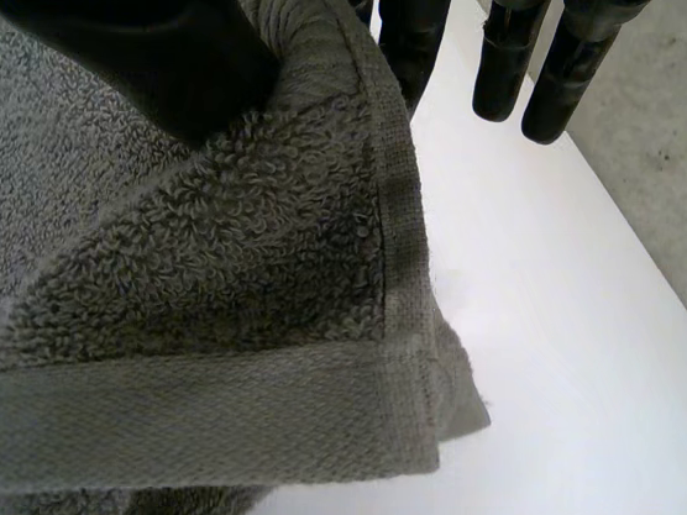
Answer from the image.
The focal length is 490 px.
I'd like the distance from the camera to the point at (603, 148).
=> about 0.626 m
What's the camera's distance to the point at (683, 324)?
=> about 0.561 m
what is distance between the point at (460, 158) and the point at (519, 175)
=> about 0.087 m
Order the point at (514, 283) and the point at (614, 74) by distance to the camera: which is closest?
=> the point at (514, 283)
